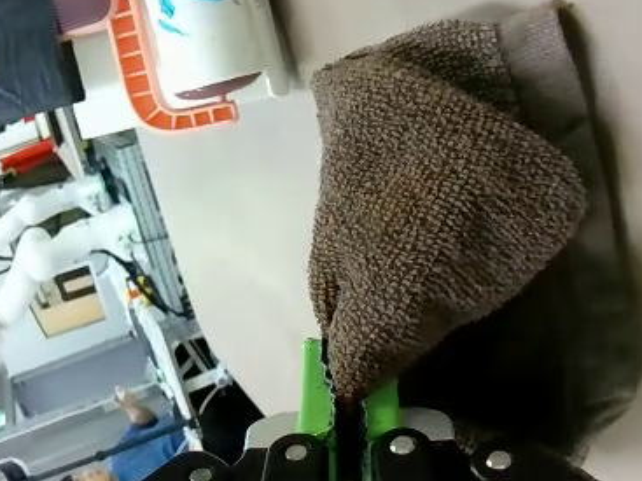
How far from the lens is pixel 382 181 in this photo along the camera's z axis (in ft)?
0.419

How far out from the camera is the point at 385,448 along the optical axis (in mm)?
101

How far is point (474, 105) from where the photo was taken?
4.87 inches

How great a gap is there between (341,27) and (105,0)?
0.340 ft

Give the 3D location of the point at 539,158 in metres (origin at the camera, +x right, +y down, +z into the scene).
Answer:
(0.044, -0.016, 0.123)

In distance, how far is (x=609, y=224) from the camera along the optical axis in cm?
15.1

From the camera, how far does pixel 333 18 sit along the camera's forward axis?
0.794ft

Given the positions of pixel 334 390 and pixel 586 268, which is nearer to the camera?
pixel 334 390

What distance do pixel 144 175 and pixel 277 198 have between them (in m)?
1.777

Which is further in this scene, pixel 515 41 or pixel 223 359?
pixel 223 359

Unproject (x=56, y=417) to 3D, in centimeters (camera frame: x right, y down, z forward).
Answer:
(-218.6, 154.0, 495.2)

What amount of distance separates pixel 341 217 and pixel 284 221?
0.799ft

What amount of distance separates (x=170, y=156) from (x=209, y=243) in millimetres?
92

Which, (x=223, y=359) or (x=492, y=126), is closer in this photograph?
(x=492, y=126)

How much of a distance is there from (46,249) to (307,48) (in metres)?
1.998

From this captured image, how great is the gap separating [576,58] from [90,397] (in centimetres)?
550.9

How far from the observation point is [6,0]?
245mm

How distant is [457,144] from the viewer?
4.84 inches

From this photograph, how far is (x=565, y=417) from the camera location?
161 millimetres

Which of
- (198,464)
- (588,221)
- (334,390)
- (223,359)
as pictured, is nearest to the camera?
(198,464)

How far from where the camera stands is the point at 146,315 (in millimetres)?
2345

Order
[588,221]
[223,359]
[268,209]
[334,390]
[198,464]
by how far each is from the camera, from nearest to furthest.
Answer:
1. [198,464]
2. [334,390]
3. [588,221]
4. [268,209]
5. [223,359]

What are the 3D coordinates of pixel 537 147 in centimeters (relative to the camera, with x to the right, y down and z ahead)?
(4.4, -1.8, 12.2)
